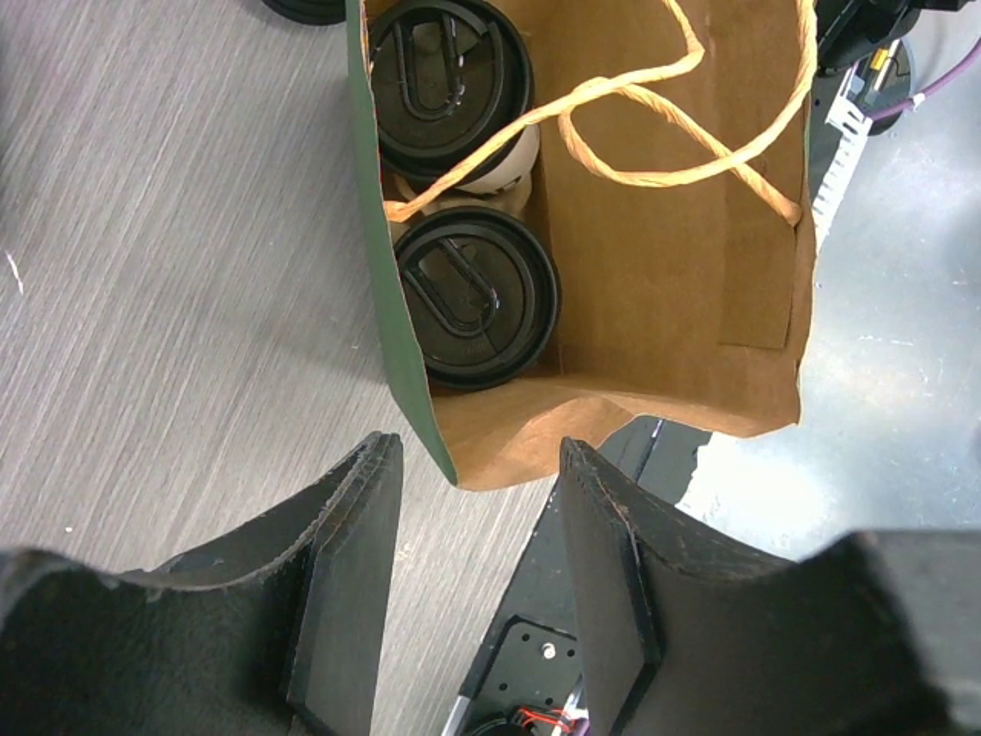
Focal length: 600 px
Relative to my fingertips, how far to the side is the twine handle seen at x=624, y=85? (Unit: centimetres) Around 3.6 centimetres to the right.
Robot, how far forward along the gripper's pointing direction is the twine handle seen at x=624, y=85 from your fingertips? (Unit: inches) It's 2.5 inches.
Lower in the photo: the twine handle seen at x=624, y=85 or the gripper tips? The gripper tips are lower in the photo.
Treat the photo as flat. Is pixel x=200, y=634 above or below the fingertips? In the photo, pixel x=200, y=634 is below the fingertips.
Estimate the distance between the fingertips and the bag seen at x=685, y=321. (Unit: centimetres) 13.7 centimetres in a straight line.
